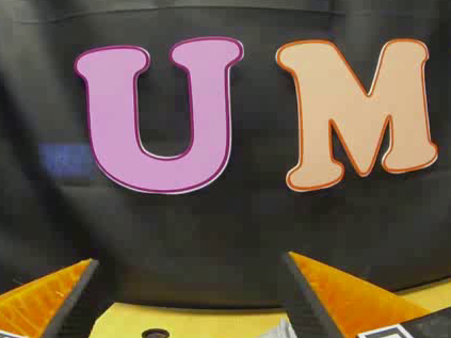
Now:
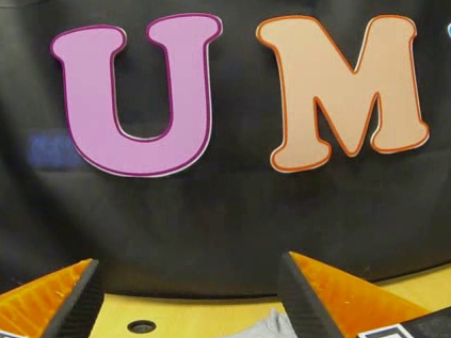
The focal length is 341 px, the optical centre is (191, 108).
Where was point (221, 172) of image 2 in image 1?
[237, 188]
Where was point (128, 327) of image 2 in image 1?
[142, 335]
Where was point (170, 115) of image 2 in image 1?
[191, 135]
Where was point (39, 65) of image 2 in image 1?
[63, 82]
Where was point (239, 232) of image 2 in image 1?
[253, 247]
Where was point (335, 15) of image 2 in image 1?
[351, 39]
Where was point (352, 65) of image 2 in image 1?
[366, 88]
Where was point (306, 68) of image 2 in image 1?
[322, 91]
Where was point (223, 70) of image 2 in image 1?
[243, 93]
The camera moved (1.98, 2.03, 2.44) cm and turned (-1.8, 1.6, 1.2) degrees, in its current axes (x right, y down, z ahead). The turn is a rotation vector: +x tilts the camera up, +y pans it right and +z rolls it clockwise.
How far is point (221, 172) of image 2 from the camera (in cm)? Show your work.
Match in image 1: (237, 188)
Lens distortion: too large to triangulate
Depth ≈ 56.8 cm
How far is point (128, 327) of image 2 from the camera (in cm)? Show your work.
Match in image 1: (142, 335)
Lens distortion: too large to triangulate
Depth ≈ 47.8 cm
